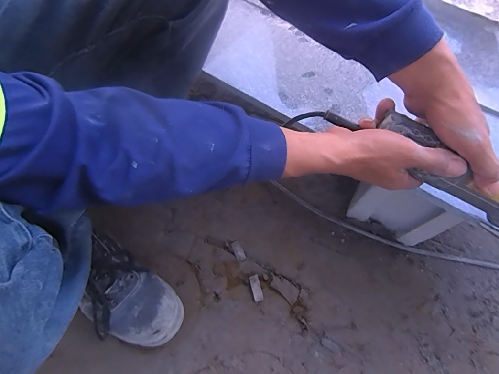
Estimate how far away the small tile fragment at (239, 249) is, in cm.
58.2
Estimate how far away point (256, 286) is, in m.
0.54
